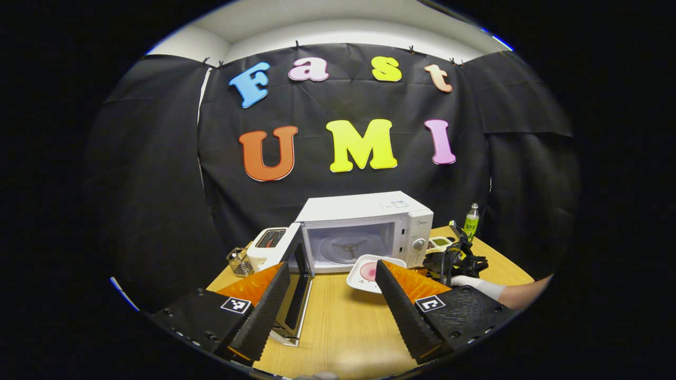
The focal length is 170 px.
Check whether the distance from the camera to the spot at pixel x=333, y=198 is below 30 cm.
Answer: No.
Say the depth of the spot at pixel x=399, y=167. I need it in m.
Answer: The spot at pixel x=399, y=167 sits 0.80 m from the camera.
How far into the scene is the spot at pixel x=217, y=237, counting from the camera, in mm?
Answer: In this image, the depth of the spot at pixel x=217, y=237 is roughly 727 mm.
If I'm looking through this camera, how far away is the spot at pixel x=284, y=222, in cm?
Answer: The spot at pixel x=284, y=222 is at a depth of 80 cm.
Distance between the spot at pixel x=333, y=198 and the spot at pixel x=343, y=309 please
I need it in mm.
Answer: The spot at pixel x=333, y=198 and the spot at pixel x=343, y=309 sit about 442 mm from each other.
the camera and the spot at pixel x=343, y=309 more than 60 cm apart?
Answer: No.
